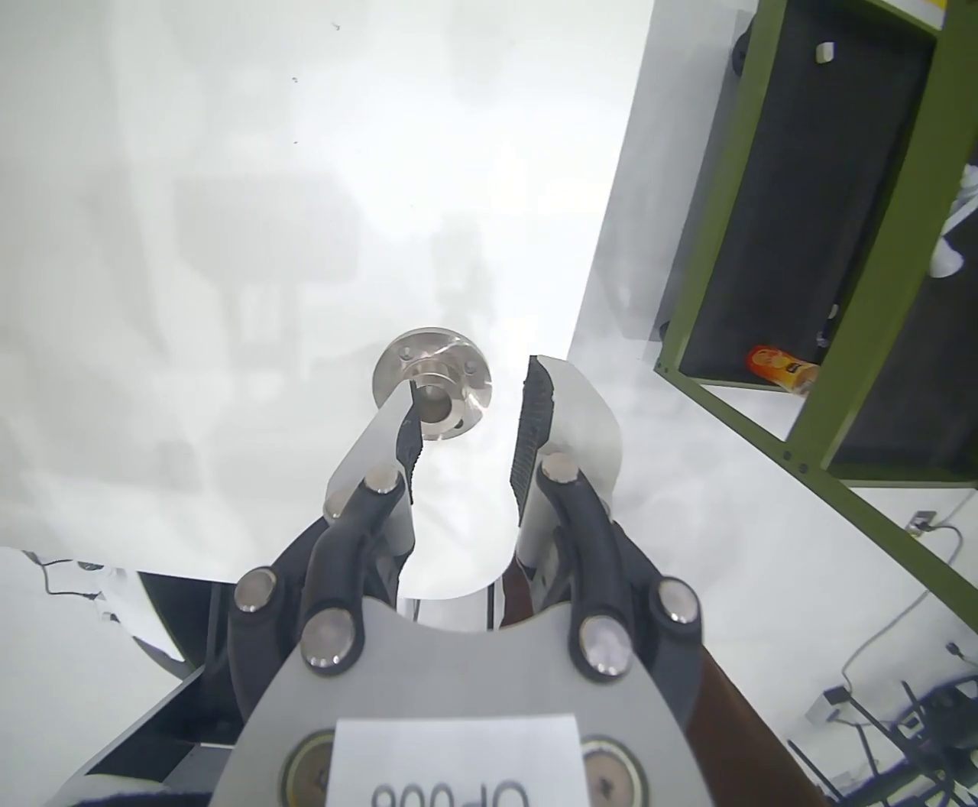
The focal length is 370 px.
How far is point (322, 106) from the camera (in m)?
0.131
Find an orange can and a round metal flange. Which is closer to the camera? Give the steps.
Orange can: pixel (782, 366), depth: about 63.8 cm
Round metal flange: pixel (448, 360), depth: about 16.4 cm
Depths: 16.4 < 63.8
Answer: round metal flange
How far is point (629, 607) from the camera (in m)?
0.063
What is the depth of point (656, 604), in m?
0.066
